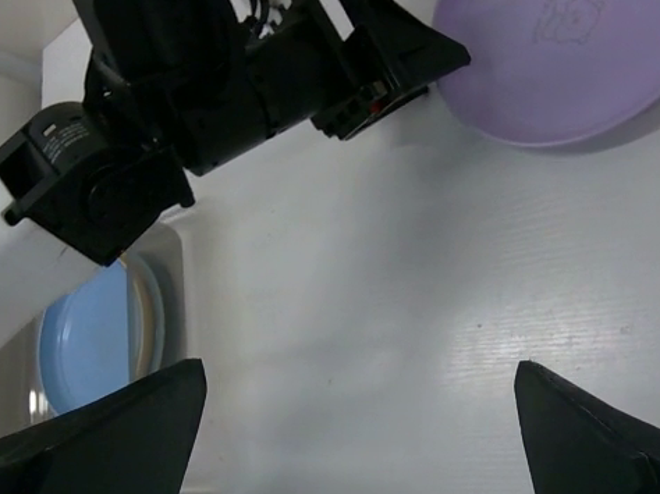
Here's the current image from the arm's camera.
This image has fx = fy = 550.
The distance from the gripper fingertips to the purple plate at (575, 49) is what in cm?
~32.8 centimeters
